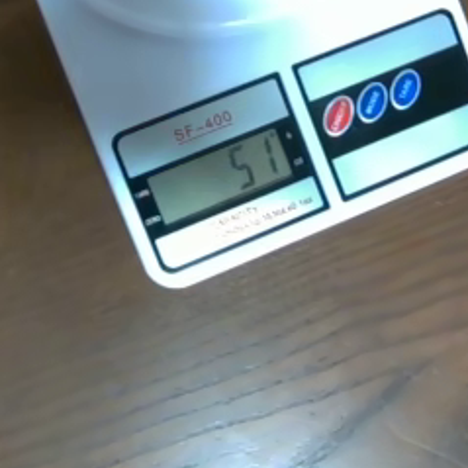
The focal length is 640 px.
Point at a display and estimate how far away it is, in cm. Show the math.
Location: (243, 167)
Edge pixels: (154, 201), (282, 152)
Size in the image = √((282 - 154)² + (201 - 152)²) = 137 px
True size ≈ 5.2 cm
Distance = focal length · true size / size in the image = 640 · 5.2 / 137 = 24.3 cm
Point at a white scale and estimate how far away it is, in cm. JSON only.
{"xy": [282, 93], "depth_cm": 24.3}
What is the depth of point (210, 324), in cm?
25.4
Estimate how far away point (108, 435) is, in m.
0.246
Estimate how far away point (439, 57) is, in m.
0.250
